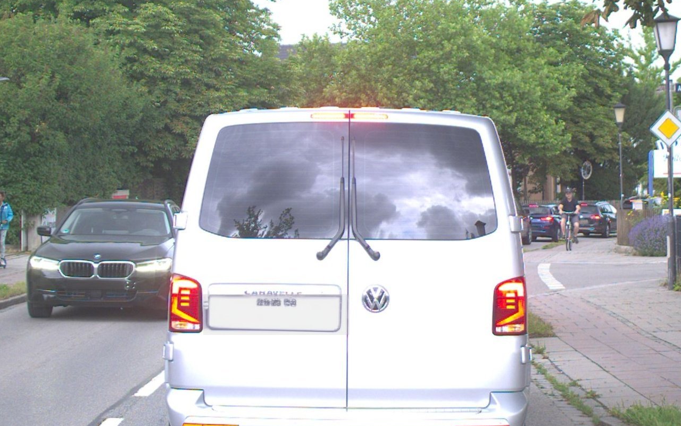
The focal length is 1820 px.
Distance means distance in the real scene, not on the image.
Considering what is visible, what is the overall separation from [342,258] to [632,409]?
16.5 feet

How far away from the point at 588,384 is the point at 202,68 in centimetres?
4248

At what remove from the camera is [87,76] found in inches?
1749

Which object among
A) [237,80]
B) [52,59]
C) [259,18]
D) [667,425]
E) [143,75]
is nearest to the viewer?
[667,425]

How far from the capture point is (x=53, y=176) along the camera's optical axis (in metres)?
44.9

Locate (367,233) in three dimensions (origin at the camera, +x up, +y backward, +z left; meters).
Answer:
(-0.10, -8.76, -0.13)

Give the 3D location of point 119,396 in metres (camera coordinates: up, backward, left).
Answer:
(-1.38, -13.84, 1.67)

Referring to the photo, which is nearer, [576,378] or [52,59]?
[576,378]

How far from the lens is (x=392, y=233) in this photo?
28.7 feet

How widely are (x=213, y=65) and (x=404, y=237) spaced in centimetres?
4917

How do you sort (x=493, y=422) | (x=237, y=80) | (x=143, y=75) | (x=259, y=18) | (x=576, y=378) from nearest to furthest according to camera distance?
(x=493, y=422), (x=576, y=378), (x=143, y=75), (x=237, y=80), (x=259, y=18)

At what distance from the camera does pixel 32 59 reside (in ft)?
145

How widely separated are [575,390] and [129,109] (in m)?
37.7

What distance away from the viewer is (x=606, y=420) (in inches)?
492

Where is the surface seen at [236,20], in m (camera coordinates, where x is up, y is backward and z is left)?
(6.06, -57.84, 3.29)

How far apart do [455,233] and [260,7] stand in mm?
54948

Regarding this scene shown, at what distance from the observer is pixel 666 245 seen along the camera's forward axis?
142ft

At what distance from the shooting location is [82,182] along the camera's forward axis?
47664 millimetres

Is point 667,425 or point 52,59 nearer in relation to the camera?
point 667,425

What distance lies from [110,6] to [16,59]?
11.5m

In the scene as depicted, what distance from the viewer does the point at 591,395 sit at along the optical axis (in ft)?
46.0

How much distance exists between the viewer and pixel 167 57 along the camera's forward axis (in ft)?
183
